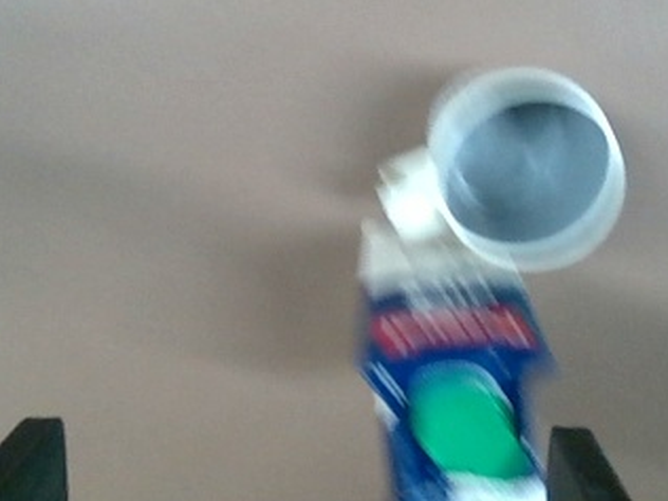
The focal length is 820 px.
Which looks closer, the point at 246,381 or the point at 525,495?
the point at 525,495

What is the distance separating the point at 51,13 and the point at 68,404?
231 mm

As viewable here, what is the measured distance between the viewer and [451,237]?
0.375 metres

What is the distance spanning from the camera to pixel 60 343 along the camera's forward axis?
49.7 cm

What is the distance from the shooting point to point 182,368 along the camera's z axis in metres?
0.495

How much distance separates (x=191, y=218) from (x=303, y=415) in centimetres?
13.4

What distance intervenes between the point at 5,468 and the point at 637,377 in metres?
0.408

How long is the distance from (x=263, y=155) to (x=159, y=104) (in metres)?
0.064

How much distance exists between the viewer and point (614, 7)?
16.41 inches

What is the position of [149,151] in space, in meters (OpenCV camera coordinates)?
(-0.104, -0.056, 0.460)

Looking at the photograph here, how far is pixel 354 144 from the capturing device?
1.473 feet

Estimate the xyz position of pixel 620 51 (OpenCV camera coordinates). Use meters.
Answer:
(0.153, -0.106, 0.423)

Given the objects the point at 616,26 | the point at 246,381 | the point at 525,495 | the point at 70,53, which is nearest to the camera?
the point at 525,495

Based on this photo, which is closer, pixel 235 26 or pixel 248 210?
pixel 235 26

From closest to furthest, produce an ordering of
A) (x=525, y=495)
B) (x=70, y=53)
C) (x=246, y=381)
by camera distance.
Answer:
(x=525, y=495) < (x=70, y=53) < (x=246, y=381)

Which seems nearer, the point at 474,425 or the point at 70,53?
the point at 474,425

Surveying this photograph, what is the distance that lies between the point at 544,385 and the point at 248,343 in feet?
0.566

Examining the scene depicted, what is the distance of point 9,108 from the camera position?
46.0 centimetres

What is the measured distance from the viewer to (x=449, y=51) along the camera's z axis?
43.0 centimetres

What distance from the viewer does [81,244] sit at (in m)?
0.479

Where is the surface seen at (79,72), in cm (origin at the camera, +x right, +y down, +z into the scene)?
(-14.1, -9.9, 45.1)

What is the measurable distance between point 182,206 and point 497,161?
0.584 ft

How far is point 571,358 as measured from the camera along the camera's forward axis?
0.473 meters
